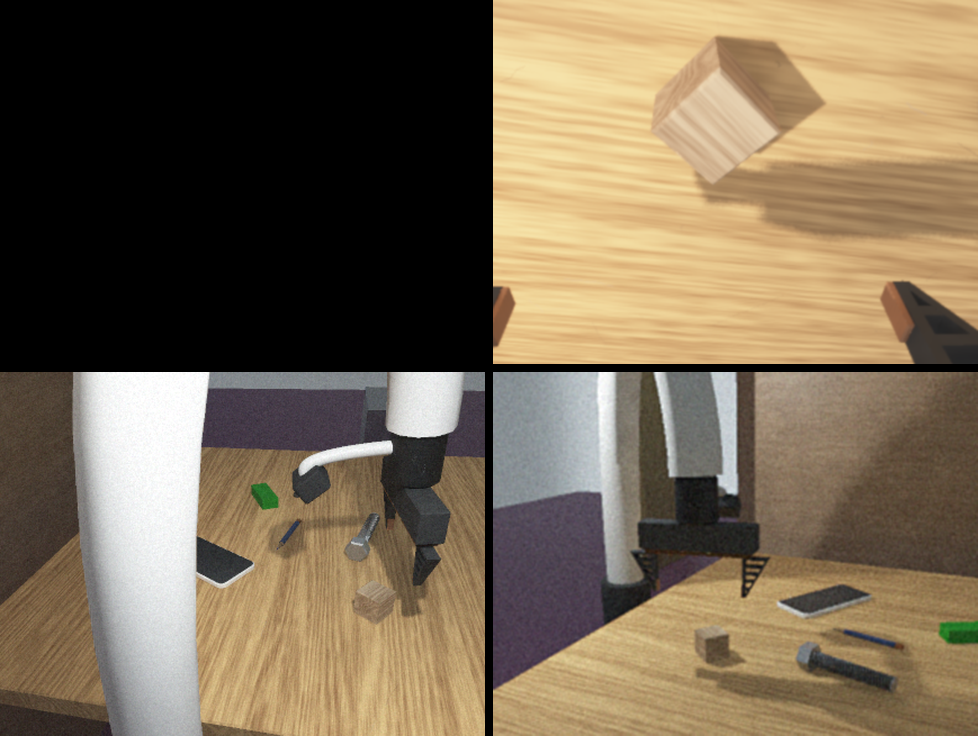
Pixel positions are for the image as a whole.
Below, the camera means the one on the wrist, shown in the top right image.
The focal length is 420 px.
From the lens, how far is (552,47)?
17.0 cm

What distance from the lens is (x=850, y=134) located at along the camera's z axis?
0.683 feet

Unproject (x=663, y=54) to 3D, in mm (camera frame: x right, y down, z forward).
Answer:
(-30, -52, 177)

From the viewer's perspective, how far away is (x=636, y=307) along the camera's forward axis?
0.27 metres

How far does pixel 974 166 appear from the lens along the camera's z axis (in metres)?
0.23

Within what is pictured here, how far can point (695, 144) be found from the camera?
0.16 metres

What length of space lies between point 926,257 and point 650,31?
7.96 inches

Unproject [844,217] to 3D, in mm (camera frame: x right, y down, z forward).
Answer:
(59, 20, 239)

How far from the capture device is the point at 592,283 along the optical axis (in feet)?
0.83

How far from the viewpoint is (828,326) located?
0.979ft

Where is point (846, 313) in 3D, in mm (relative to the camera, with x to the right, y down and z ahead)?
(74, 89, 291)

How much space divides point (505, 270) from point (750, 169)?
0.524ft

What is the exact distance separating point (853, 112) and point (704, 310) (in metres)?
0.16

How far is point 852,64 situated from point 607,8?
0.335 feet

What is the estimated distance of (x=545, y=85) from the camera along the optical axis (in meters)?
0.18

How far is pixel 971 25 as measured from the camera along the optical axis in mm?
184
